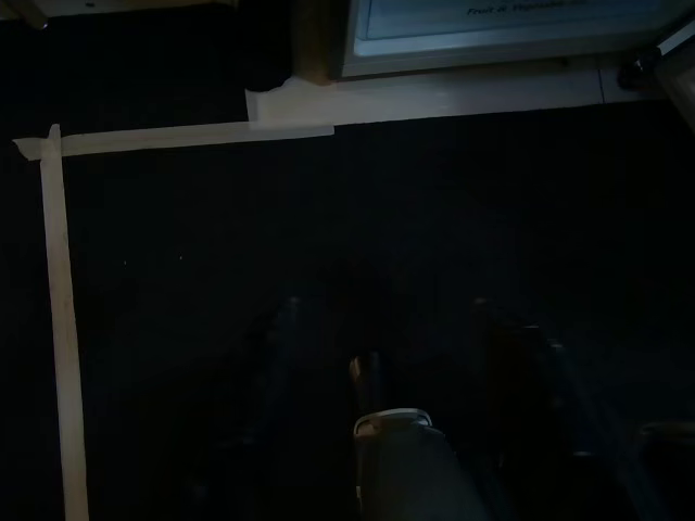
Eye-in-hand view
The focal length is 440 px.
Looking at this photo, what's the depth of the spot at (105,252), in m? About 0.598 m from the camera.
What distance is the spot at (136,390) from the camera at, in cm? Around 59.1 cm.
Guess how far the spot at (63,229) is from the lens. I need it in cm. I'd say 59.5 cm.
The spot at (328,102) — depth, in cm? Somewhere near 63.9 cm.
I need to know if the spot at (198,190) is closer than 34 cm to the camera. no
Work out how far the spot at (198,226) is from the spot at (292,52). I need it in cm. The distance is about 28.6 cm.
